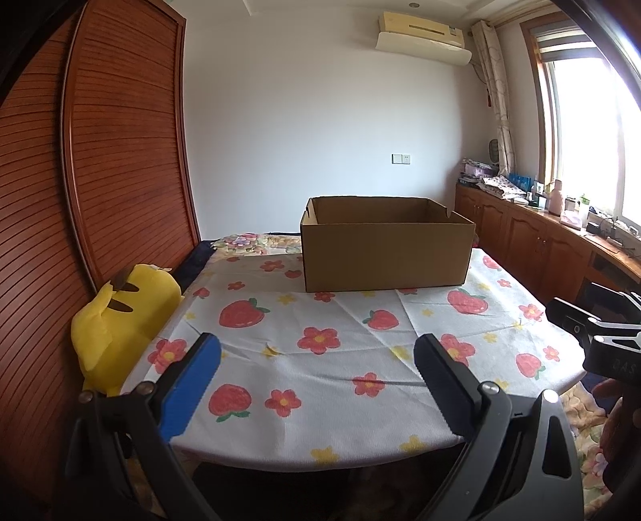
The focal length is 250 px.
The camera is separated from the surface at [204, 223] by 7.0 ft.
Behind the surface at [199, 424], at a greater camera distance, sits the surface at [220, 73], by 4.3 ft.
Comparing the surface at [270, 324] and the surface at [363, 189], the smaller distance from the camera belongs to the surface at [270, 324].
